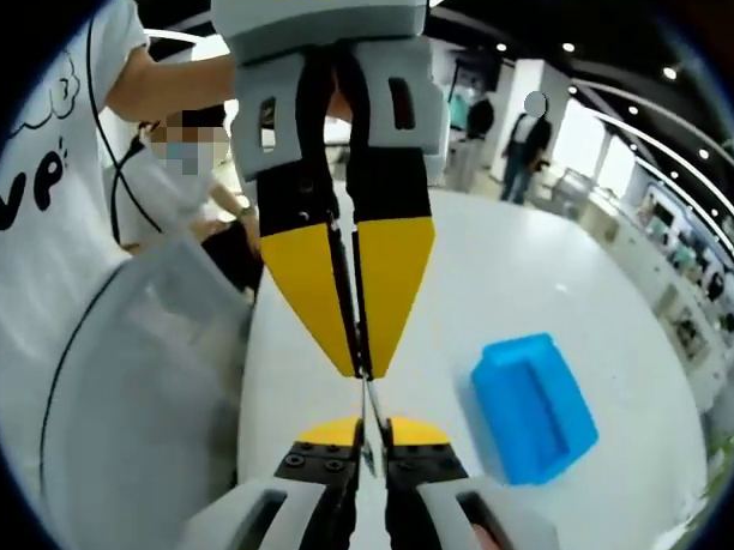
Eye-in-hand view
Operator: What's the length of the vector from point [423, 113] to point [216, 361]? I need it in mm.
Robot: 312
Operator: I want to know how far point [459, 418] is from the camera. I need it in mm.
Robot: 241
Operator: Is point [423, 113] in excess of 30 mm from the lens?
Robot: Yes
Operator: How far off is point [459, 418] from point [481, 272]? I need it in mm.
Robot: 292
